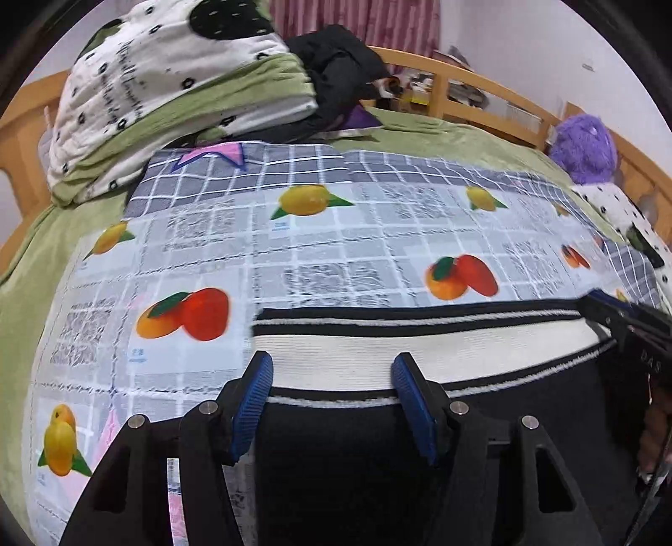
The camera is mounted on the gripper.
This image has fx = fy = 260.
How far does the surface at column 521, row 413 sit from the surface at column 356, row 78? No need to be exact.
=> The surface at column 356, row 78 and the surface at column 521, row 413 sit about 0.60 m from each other.
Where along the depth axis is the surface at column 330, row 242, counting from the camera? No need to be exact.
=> Relative to the camera, the surface at column 330, row 242 sits at a depth of 0.23 m.
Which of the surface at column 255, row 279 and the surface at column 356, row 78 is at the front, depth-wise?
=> Weighing the surface at column 255, row 279 against the surface at column 356, row 78 for camera distance, the nearer is the surface at column 255, row 279.
